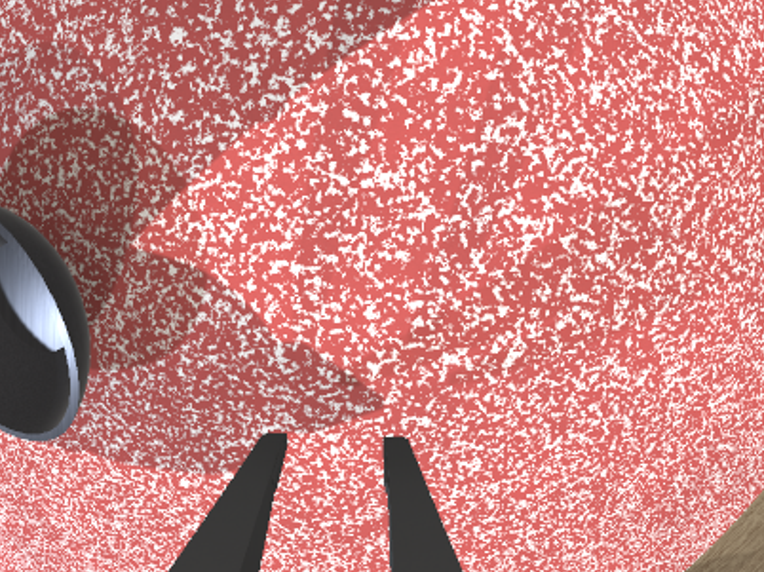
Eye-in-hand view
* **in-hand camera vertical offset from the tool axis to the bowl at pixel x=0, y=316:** 2.5 cm up
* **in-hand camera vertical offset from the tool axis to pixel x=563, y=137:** 8.3 cm up
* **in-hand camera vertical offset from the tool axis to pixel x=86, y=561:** 14.0 cm down
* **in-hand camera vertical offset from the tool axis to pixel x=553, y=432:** 1.8 cm down
